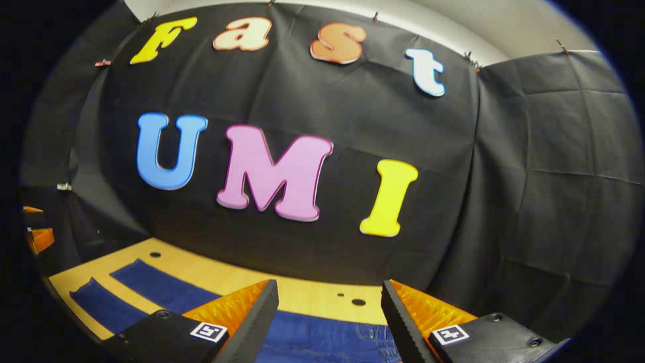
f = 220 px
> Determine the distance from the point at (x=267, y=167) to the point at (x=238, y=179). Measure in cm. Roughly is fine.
My estimate is 12 centimeters.
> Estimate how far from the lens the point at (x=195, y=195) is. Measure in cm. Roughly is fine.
Around 70 centimeters.
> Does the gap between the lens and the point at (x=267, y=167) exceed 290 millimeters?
yes
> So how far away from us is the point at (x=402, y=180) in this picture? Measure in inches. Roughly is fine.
I'd estimate 28 inches.
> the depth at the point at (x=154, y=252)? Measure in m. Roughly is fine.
Approximately 0.65 meters.
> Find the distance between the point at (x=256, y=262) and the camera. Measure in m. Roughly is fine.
Looks like 0.76 meters.
